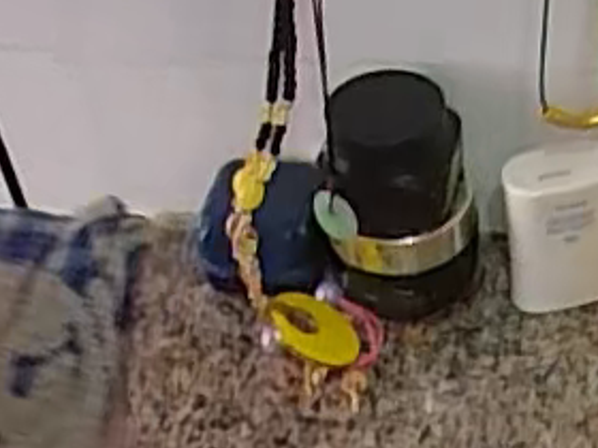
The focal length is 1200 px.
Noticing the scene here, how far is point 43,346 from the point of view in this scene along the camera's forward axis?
384 mm

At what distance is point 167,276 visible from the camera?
2.248ft

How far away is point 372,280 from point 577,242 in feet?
0.351

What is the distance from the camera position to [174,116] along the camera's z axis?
66.7 cm

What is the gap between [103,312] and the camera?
0.391 m

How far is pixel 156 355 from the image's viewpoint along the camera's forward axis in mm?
649

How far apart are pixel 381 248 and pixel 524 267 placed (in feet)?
0.252

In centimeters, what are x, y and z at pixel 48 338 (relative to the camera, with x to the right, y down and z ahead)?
(-7.8, 3.6, 38.4)

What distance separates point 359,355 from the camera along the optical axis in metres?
0.618

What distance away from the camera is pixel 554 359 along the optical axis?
0.609 metres

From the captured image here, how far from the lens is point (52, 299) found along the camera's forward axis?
0.387 metres

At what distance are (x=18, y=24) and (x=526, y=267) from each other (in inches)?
11.91

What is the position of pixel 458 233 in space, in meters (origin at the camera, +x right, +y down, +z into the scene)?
(0.080, 0.005, 0.599)

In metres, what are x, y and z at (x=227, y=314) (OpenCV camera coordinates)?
(-0.038, 0.049, 0.660)

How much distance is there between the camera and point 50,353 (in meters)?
0.383
